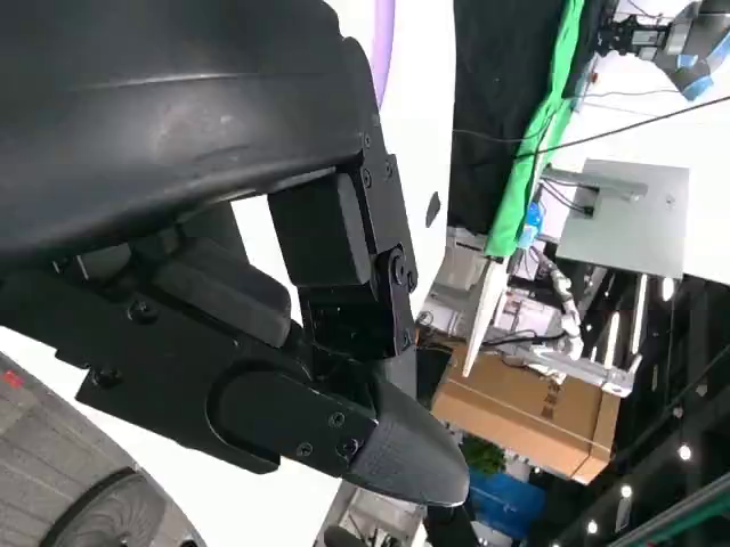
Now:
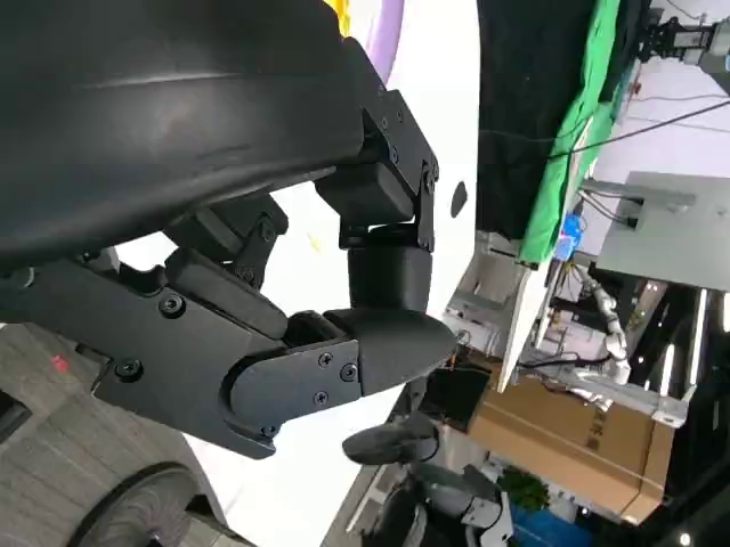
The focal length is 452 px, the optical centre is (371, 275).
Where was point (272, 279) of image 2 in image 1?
hidden
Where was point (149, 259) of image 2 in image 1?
hidden
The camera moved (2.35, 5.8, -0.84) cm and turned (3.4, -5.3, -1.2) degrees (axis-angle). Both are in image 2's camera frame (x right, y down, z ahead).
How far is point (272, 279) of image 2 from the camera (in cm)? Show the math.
Match in image 1: hidden, so can't triangulate
Depth: about 33.9 cm
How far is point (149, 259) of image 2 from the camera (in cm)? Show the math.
Match in image 1: hidden, so can't triangulate
Depth: about 24.0 cm
